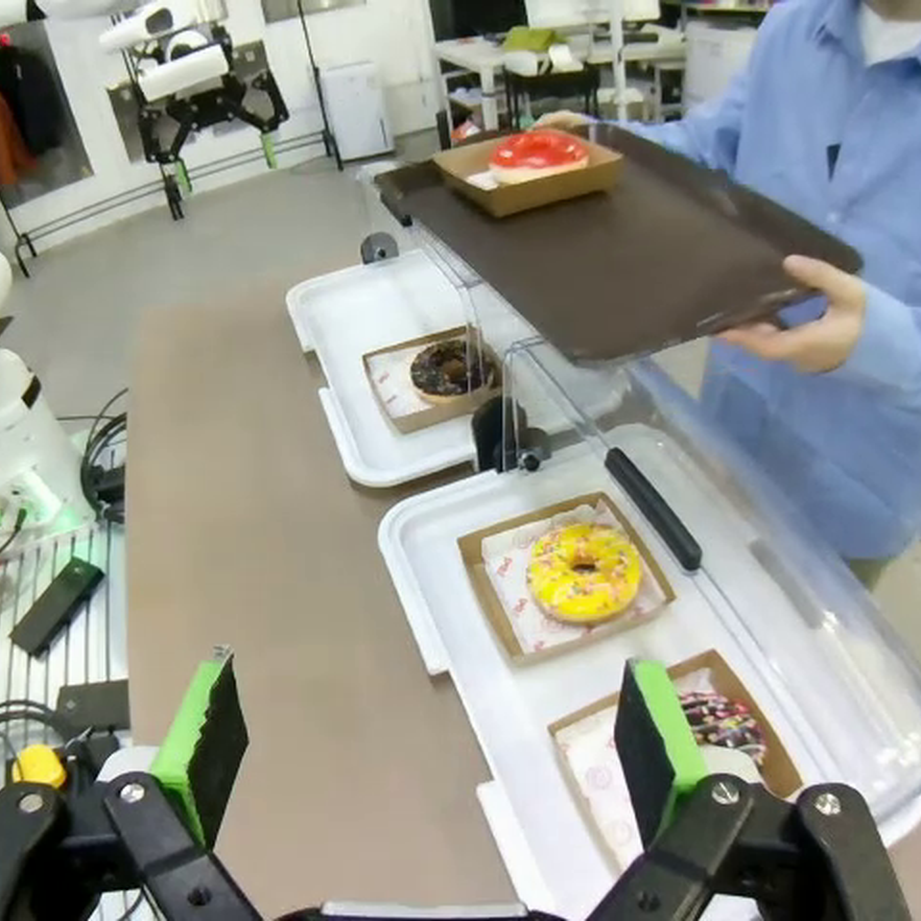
How wide does the hand have to open to take the yellow donut seen at (584, 574) (cm)? Roughly is fine.
=> approx. 9 cm
Camera-to-cardboard tray seen at (442, 413) range (cm)? Roughly is fine.
=> approx. 73 cm
